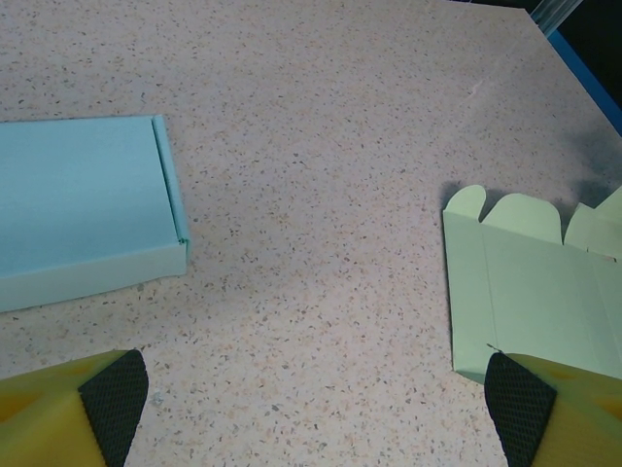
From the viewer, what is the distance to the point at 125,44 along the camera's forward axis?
0.34 meters

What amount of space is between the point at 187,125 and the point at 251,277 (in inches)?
5.66

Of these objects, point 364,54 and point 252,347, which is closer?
point 252,347

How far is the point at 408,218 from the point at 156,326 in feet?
0.75

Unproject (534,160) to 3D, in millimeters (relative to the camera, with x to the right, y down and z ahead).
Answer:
(265, -86, 445)

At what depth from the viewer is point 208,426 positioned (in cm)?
22.6

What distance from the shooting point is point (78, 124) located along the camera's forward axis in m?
0.24

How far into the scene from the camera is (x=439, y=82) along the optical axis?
0.46 meters

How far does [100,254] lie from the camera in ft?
0.69

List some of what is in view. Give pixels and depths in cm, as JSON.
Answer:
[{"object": "pale blue box", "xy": [83, 209], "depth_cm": 21.9}]

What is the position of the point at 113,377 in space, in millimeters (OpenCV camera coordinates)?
(-42, 30, 79)

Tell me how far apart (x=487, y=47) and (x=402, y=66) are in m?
0.18

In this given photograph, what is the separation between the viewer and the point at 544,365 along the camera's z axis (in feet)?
0.26

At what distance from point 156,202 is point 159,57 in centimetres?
18.3

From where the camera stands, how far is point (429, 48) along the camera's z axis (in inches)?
19.10

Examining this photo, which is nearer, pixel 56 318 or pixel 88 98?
pixel 56 318

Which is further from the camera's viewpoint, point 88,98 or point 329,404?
point 88,98

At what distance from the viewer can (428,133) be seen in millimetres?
408
